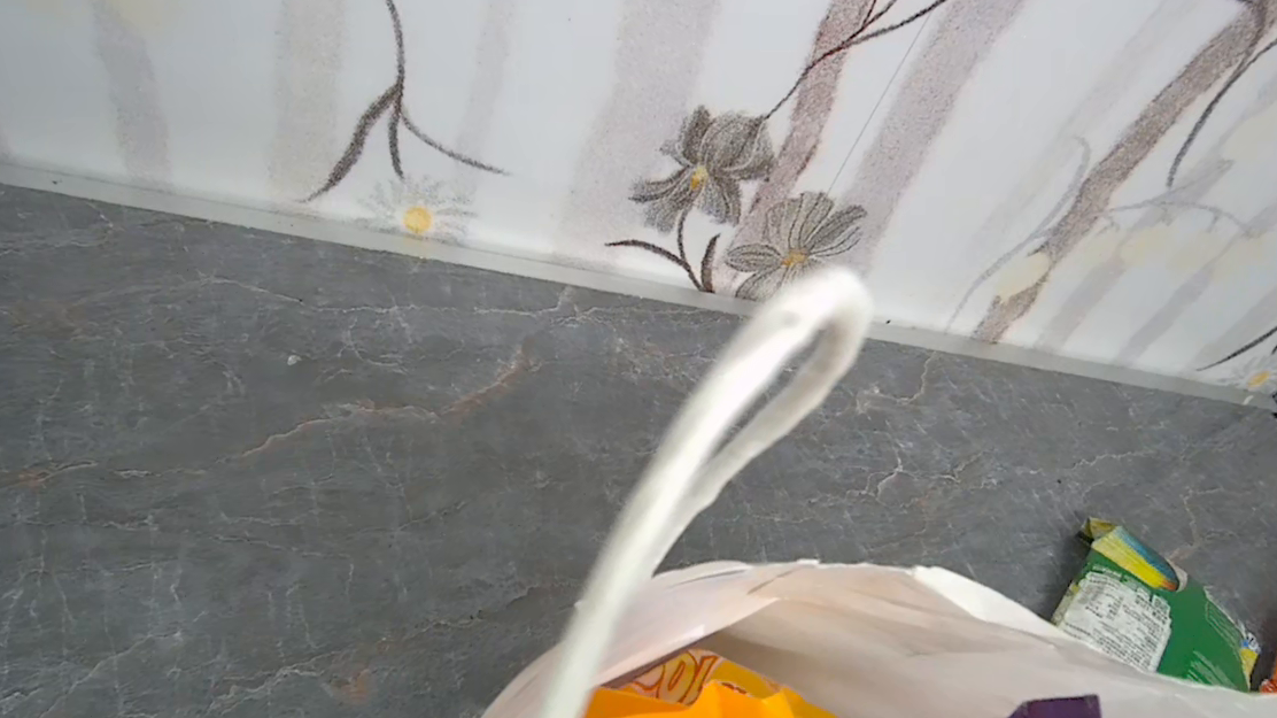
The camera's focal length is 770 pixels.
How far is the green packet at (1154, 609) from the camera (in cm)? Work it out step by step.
Actual size ≈ 13.1 cm
Endpoints: (1081, 572), (1255, 662)
Size in pixels = √((1255 - 1081)² + (662 - 572)²) = 196 px
Depth = focal length · actual size / size in pixels = 770 · 13.1 / 196 = 51.5 cm
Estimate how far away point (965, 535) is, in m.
0.531
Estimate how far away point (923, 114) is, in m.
0.522
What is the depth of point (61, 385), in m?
0.395
